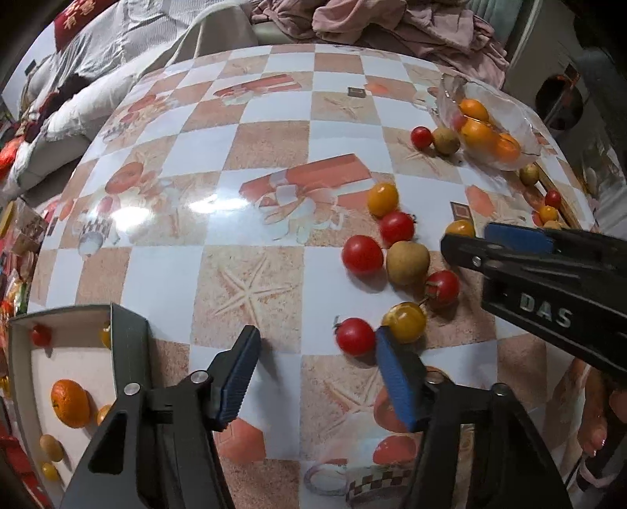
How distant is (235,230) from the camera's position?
0.148m

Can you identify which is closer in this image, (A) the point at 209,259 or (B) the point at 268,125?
(A) the point at 209,259

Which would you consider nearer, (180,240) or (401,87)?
(180,240)

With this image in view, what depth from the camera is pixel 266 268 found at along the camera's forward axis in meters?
0.140

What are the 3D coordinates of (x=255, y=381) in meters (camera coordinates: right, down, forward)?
(-0.033, 0.062, 0.118)

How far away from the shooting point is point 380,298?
0.135 m

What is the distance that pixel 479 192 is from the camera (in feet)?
0.550

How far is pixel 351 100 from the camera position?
0.671ft

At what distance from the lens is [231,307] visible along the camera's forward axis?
0.131m

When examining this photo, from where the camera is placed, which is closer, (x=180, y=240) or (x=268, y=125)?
(x=180, y=240)

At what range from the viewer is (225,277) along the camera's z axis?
0.138 meters

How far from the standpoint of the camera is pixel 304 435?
0.353ft

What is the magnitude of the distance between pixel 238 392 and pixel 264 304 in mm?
59

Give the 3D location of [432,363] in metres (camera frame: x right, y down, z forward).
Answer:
(0.068, 0.056, 0.122)

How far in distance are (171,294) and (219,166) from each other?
103 mm

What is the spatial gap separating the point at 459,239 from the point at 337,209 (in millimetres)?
79

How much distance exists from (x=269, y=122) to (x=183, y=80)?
0.705 ft

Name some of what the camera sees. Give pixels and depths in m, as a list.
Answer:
- box [129, 352]: 0.100 m
- checked table [251, 274]: 0.139 m
- red tomato [356, 336]: 0.115 m
- yellow tomato [406, 322]: 0.115 m
- brown fruit [408, 261]: 0.123 m
